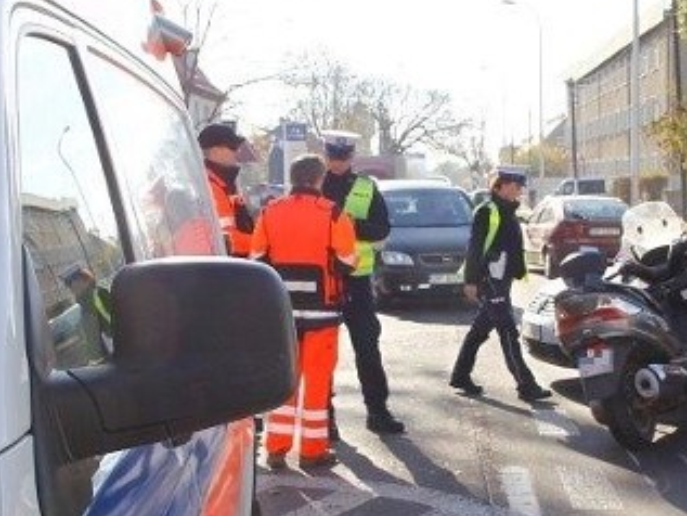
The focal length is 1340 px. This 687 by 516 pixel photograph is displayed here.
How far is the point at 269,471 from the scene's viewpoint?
825 cm

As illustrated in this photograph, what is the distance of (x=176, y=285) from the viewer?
195 cm

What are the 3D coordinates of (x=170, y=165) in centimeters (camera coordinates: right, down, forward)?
(-50, -27, 404)

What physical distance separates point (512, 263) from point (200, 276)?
28.7 feet

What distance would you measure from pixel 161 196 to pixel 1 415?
1911mm

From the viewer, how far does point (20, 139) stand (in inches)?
82.7

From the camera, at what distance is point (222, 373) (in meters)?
1.95

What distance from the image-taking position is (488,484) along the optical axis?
25.0 feet

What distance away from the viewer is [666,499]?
282 inches

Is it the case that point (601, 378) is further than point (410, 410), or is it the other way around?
point (410, 410)

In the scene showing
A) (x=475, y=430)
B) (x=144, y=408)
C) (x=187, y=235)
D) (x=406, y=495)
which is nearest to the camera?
(x=144, y=408)

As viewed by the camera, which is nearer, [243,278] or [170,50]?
[243,278]

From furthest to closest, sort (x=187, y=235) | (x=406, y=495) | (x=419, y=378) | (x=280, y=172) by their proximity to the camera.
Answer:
1. (x=280, y=172)
2. (x=419, y=378)
3. (x=406, y=495)
4. (x=187, y=235)

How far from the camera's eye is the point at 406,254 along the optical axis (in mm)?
18582

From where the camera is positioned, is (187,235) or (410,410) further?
(410,410)

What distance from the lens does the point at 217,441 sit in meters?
3.66

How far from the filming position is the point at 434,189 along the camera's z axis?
67.8 feet

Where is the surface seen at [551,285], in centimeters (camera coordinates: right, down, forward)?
(163, 21, 1037)

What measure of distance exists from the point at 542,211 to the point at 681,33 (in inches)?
944

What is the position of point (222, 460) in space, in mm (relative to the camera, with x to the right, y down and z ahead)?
(-326, 555, 3726)

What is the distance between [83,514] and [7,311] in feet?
1.07

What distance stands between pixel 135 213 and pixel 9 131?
1.04m

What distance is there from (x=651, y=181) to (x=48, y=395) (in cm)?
6098
